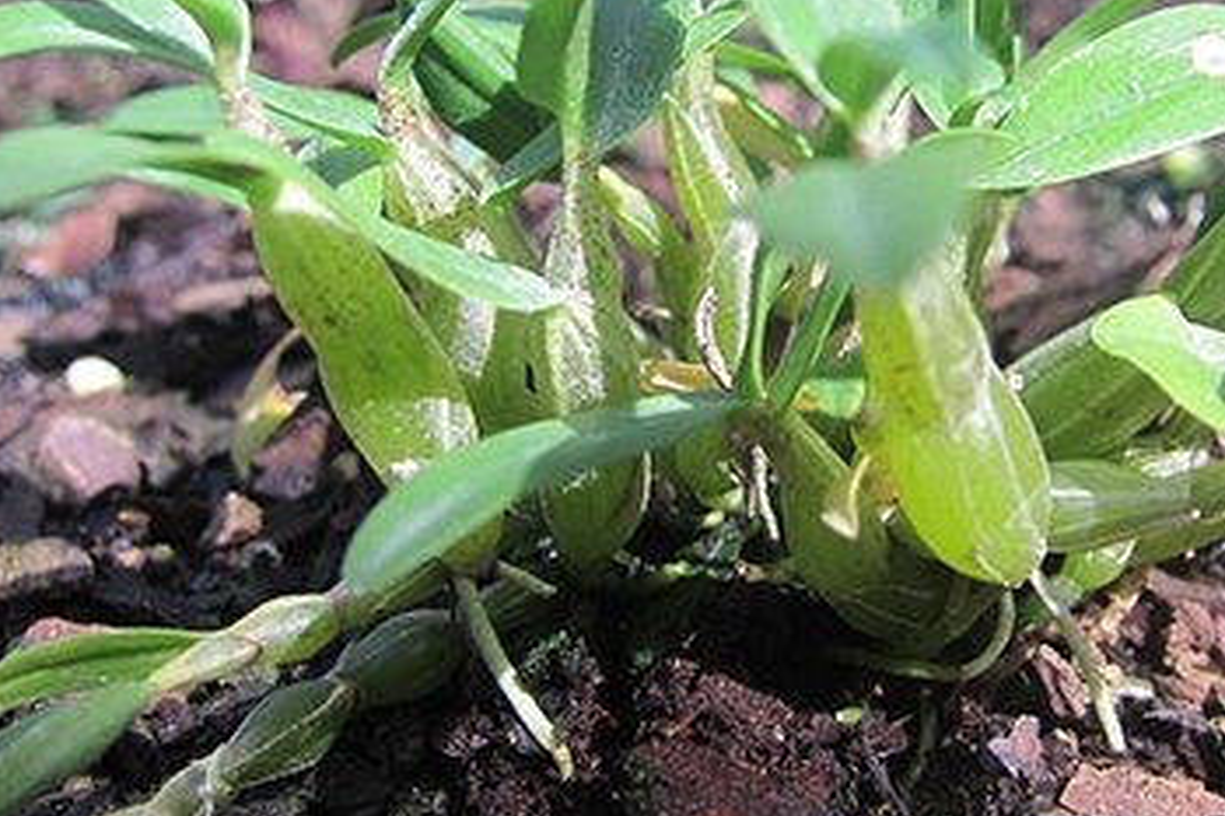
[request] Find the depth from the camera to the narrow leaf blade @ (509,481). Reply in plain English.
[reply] 19.3 cm.
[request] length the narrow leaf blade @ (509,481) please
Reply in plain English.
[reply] I'd say 2.8 cm.
